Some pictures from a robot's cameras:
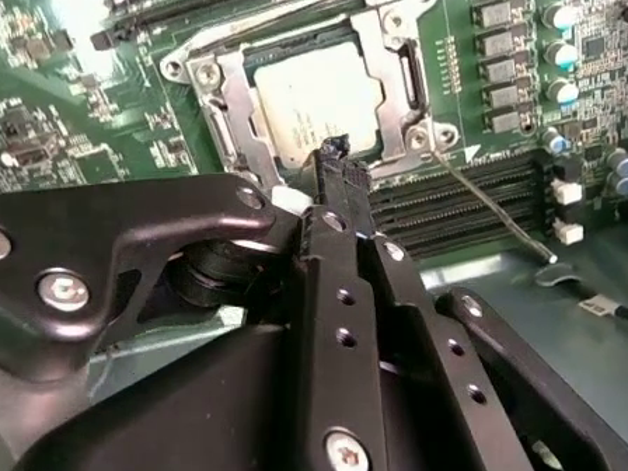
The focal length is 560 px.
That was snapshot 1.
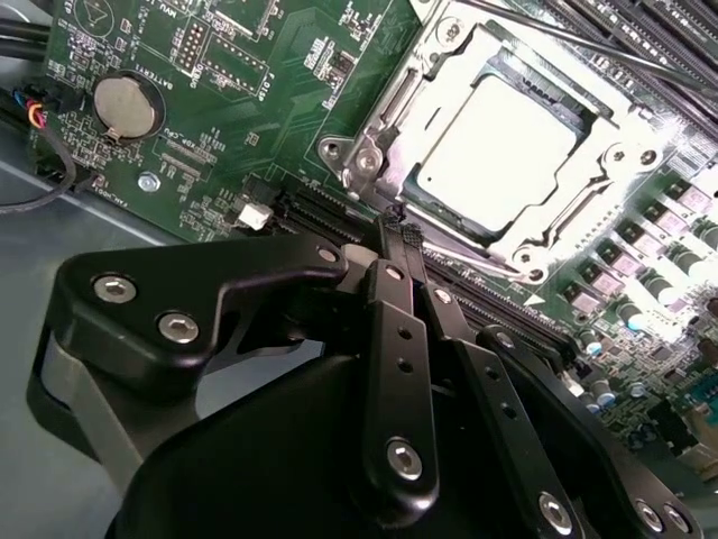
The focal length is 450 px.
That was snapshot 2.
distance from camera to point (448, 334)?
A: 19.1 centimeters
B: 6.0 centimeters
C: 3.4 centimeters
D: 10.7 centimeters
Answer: D
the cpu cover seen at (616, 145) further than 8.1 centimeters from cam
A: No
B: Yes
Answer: B
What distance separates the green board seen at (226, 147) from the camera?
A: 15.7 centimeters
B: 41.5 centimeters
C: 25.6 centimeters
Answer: A
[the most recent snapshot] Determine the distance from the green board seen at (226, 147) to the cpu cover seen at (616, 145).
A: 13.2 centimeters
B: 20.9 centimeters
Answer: A
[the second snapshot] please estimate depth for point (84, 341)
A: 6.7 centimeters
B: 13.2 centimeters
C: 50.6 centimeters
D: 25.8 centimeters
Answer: A
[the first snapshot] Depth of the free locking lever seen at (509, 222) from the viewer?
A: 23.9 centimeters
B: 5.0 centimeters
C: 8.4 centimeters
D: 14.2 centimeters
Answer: A
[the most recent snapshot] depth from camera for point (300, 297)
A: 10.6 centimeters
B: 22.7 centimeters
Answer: A
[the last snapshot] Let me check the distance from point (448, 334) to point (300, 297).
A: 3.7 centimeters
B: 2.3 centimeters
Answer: A
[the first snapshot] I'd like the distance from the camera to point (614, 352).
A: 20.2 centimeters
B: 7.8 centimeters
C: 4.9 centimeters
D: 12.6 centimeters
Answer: A
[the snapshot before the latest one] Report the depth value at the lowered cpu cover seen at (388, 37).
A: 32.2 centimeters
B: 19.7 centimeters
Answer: B
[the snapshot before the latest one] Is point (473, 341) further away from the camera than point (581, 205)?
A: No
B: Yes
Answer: A
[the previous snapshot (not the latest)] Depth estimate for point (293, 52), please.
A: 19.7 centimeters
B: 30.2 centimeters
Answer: A
